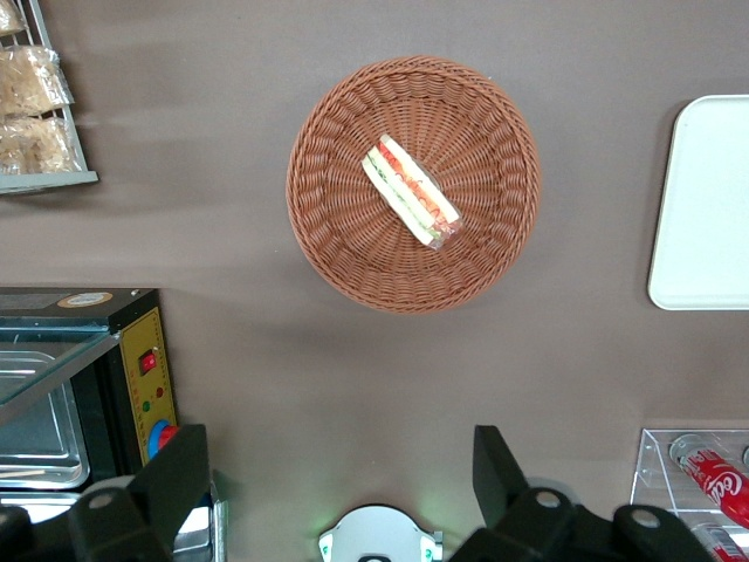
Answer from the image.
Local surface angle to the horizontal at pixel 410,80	62 degrees
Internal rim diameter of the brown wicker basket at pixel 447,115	28 cm
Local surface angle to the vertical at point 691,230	90 degrees
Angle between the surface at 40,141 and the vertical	74 degrees
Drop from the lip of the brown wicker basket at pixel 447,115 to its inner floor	4 cm
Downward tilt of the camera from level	74 degrees
